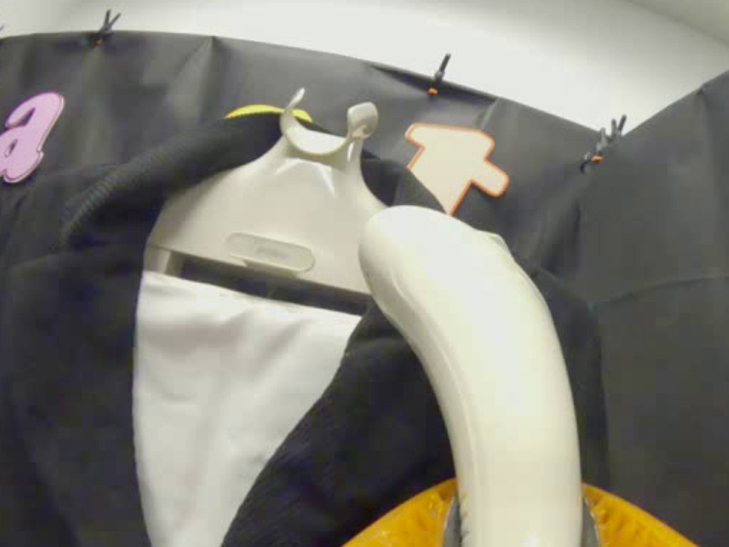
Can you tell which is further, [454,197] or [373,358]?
[454,197]

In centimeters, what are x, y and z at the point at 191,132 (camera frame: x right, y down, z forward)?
(-11.5, -9.7, 26.1)

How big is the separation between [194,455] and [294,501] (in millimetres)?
58

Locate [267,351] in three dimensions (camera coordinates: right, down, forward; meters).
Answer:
(-0.047, 0.039, 0.210)

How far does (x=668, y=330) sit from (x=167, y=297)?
0.506 metres

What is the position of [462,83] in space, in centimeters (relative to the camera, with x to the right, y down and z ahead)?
(16.7, -43.7, 84.5)

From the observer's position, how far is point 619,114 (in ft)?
2.928

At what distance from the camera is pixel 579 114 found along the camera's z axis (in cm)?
87.3

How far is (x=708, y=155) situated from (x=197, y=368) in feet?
2.016

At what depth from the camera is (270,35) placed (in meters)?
0.821

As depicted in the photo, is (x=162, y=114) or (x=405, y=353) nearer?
(x=405, y=353)

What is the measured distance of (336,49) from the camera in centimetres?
82.7

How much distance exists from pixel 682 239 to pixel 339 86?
658 mm

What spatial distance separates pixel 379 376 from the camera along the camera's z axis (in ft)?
0.610

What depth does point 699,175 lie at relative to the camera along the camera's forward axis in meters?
0.467

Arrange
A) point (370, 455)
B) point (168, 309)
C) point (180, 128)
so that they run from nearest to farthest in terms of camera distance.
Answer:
point (370, 455) < point (168, 309) < point (180, 128)

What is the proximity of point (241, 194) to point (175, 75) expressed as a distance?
2.321 ft

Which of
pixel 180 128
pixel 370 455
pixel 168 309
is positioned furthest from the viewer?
pixel 180 128

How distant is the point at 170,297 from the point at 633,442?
50.5 centimetres

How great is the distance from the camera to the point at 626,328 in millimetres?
528

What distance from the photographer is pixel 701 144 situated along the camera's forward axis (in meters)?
0.480

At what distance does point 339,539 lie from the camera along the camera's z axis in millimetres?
160

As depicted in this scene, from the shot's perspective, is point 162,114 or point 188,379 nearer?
point 188,379
